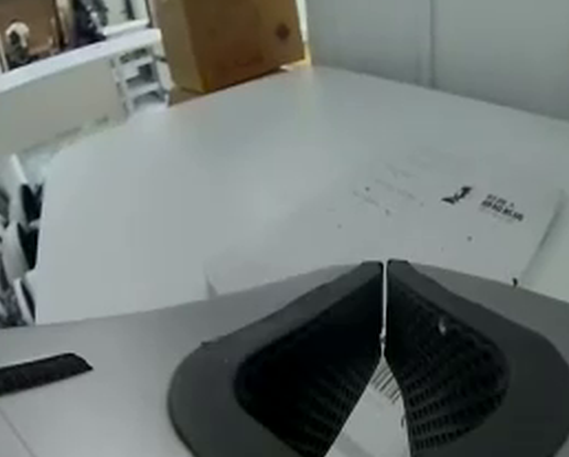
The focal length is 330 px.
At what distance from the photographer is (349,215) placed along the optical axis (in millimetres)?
312

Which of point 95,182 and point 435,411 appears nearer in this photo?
point 435,411

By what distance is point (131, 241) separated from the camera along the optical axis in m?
0.355

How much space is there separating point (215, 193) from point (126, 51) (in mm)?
1360

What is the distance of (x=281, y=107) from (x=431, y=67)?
316 mm

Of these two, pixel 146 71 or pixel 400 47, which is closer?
pixel 400 47

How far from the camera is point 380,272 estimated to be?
109mm

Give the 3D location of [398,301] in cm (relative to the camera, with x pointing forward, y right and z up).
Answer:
(10.5, 3.4, -2.4)

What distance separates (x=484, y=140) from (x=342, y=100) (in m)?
0.266

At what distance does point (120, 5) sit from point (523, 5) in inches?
160.33

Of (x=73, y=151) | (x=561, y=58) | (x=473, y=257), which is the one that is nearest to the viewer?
(x=473, y=257)

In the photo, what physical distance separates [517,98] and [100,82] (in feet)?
5.197

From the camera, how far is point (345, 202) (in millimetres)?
329

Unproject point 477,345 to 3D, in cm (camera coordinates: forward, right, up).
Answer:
(7.3, 4.2, -3.0)

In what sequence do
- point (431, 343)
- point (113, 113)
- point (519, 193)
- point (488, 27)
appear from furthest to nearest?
point (113, 113)
point (488, 27)
point (519, 193)
point (431, 343)

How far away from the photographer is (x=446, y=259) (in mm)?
237

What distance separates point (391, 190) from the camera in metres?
0.322

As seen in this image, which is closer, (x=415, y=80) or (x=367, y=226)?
(x=367, y=226)

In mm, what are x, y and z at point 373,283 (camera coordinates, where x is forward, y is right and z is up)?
(108, 27, -18)

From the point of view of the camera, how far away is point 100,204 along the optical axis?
419 mm

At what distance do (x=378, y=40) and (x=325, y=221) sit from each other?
531 mm

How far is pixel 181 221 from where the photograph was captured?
364mm

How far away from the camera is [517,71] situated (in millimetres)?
432
